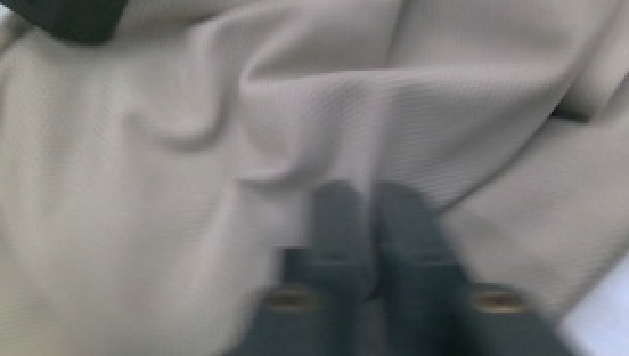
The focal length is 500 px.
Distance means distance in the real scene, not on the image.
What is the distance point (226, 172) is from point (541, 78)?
75 millimetres

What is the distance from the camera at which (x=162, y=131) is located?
0.125 metres

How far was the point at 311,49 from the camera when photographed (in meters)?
0.138

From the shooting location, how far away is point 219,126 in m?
0.129

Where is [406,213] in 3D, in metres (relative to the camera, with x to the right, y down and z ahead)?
(0.017, 0.006, 0.090)

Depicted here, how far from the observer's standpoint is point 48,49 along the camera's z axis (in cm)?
12.5

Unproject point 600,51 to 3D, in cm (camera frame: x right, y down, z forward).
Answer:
(6.9, -3.1, 12.0)

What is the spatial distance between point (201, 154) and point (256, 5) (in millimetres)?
50

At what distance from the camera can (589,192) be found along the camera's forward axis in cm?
9.7

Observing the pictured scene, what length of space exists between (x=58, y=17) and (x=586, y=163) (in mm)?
121

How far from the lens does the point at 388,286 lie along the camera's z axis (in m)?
0.081

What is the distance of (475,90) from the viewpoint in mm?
109

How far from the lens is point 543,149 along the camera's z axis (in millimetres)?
108

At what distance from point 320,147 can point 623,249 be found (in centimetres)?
6.4

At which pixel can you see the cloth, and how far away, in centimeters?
(292, 67), 13.7 centimeters

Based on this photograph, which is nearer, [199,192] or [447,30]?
[199,192]

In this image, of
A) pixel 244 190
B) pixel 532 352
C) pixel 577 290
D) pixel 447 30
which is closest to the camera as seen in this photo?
pixel 532 352

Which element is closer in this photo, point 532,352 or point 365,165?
point 532,352
